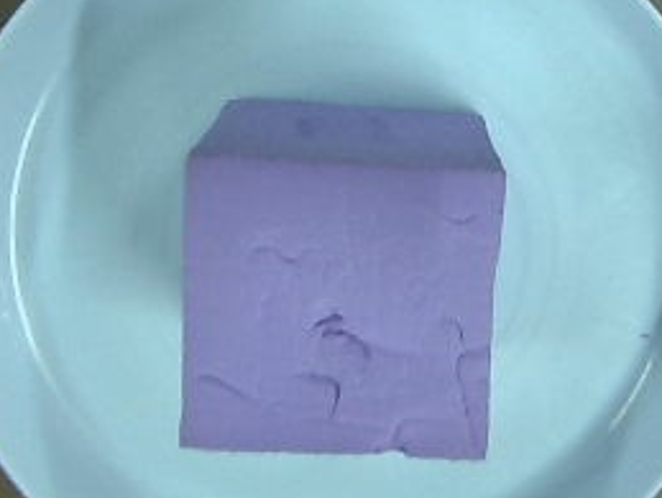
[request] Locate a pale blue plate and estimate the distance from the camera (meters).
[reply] (632, 141), 0.28 m
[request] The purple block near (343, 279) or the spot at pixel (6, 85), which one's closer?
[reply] the purple block near (343, 279)
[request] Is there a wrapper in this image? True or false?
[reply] false
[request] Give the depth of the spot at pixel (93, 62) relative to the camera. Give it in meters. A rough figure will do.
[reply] approximately 0.27 m
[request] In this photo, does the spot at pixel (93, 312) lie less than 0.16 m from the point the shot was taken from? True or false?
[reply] false
